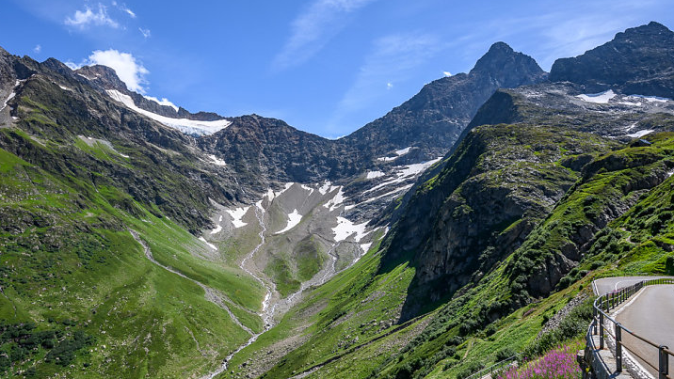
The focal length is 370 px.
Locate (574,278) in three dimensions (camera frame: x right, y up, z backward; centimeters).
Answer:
(2687, -1039, -4298)

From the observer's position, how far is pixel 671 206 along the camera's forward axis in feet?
163

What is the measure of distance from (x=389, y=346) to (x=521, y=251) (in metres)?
26.7

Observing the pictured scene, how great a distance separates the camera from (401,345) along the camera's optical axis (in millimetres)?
60293

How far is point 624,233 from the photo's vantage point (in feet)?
161

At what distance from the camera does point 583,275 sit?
139ft

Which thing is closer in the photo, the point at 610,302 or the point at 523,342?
the point at 610,302

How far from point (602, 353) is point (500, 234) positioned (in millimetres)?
74628

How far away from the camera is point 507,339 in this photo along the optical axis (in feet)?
97.4

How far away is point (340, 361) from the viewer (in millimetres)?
70116

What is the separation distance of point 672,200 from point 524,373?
51071 millimetres

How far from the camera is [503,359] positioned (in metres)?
24.6

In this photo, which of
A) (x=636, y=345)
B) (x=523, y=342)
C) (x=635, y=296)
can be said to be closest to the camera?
(x=636, y=345)

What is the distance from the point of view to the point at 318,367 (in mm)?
74502

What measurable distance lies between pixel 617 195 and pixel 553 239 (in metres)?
20.9

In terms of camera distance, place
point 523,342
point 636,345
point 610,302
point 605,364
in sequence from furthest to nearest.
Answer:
point 523,342 → point 610,302 → point 636,345 → point 605,364

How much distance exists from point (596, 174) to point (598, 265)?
42.6 metres

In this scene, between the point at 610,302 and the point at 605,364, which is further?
the point at 610,302

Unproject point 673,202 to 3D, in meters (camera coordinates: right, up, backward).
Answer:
(43.68, -1.98, -50.55)

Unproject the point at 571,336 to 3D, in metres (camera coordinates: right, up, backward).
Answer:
(11.24, -7.17, -18.05)

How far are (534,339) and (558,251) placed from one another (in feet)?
112

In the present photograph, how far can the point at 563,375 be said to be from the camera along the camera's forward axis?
45.1 feet

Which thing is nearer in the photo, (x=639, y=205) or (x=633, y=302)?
(x=633, y=302)
